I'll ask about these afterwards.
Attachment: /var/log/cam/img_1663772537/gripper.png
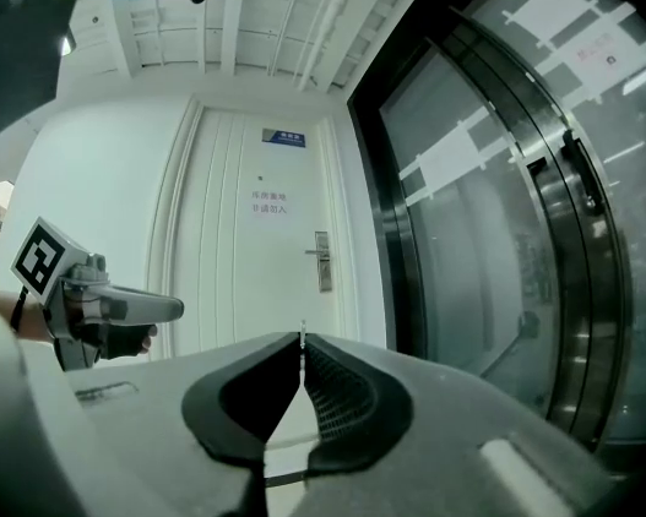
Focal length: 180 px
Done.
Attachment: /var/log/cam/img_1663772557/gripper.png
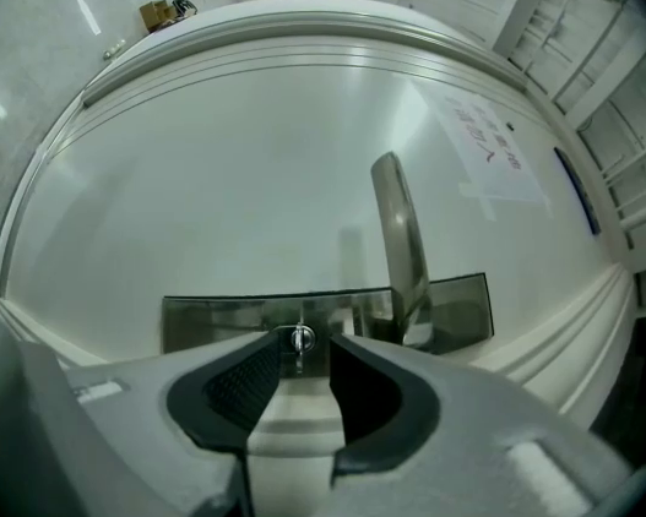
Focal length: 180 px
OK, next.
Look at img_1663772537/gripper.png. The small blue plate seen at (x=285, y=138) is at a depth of 1.017 meters.
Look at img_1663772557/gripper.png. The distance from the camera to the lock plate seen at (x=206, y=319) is 0.139 meters.
